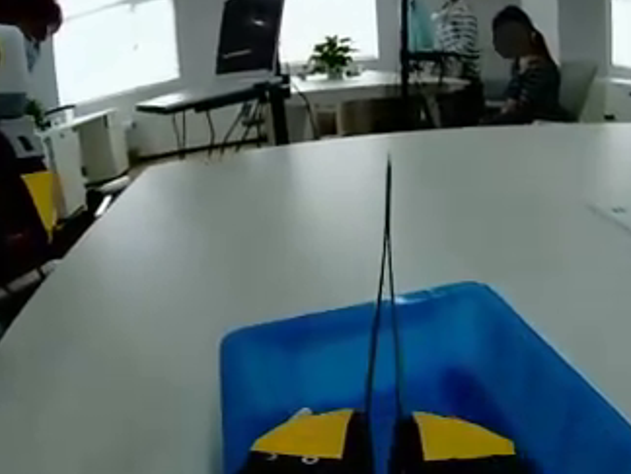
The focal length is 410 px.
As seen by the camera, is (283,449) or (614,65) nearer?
(283,449)

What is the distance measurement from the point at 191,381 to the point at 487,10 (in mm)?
4949

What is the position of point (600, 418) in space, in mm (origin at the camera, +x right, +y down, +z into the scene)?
(90, 61, 101)

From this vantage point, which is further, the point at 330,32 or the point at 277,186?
the point at 330,32

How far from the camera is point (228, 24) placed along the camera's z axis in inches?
38.21

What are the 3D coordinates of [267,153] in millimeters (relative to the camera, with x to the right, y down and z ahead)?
(-88, -149, 727)

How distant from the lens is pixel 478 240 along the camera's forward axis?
0.330m

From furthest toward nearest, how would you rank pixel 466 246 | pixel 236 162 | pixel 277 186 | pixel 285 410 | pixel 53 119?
pixel 53 119 → pixel 236 162 → pixel 277 186 → pixel 466 246 → pixel 285 410

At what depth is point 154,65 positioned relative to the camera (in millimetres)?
4085

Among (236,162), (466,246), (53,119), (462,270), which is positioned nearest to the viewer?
(462,270)

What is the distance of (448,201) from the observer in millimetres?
421

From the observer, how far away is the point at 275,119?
1.018 m

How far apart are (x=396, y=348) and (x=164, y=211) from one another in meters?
0.400

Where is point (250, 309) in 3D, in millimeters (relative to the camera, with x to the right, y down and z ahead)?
(-46, 49, 280)

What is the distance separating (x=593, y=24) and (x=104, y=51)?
5.392m

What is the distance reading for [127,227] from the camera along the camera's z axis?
0.463m

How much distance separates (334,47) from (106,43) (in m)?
2.807

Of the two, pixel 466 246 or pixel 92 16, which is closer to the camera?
pixel 466 246

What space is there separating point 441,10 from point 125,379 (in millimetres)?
2066

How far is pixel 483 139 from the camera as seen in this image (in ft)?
2.239

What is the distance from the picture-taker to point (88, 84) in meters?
4.060

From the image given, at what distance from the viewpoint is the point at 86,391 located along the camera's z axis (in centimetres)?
21.2

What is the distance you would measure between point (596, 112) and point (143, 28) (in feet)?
15.335
